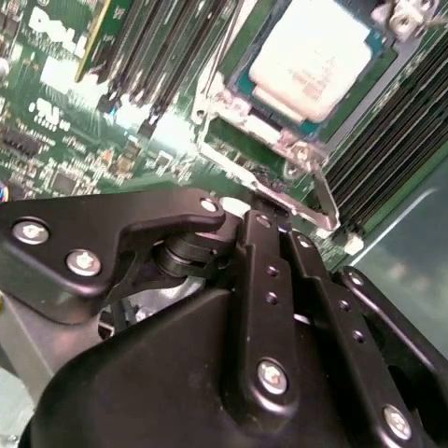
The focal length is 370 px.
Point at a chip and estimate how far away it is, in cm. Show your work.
Location: (63, 186)
Endpoints: (54, 180), (74, 190)
Span in the image = √((74 - 54)² + (190 - 180)²) = 22 px
True span ≈ 1.2 cm
Depth = focal length · true span / span in the image = 370 · 1.2 / 22 = 20.2 cm
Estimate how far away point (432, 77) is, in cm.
17.0
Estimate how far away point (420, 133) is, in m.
0.184
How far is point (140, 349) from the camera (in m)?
0.064
